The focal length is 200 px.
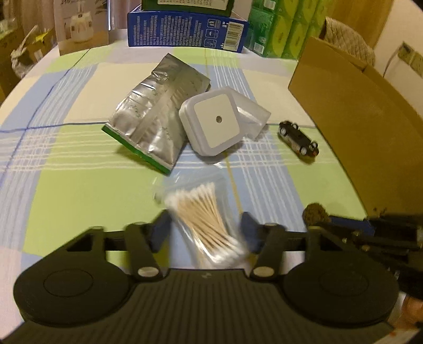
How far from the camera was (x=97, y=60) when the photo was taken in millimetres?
321

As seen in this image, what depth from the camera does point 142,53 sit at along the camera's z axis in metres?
0.35

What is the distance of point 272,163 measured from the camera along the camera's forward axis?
23.0 centimetres

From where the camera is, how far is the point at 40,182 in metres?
0.16

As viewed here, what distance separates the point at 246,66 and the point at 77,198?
403 mm

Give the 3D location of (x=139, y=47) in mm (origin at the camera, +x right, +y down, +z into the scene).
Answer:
(-154, -276, 375)

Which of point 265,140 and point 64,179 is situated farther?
point 265,140

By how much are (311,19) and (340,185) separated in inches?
19.73

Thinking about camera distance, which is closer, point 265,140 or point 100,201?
point 100,201

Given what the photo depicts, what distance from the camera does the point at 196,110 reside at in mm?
190

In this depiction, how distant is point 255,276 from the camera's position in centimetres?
5.8

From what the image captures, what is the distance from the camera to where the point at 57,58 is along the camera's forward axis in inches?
12.63

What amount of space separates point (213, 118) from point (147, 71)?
19.9 cm

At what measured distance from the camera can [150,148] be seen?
18.9 cm

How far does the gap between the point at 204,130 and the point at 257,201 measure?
89 millimetres

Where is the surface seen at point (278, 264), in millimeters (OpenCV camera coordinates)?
(27, 36, 64)

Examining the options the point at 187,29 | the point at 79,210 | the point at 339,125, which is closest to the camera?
the point at 79,210
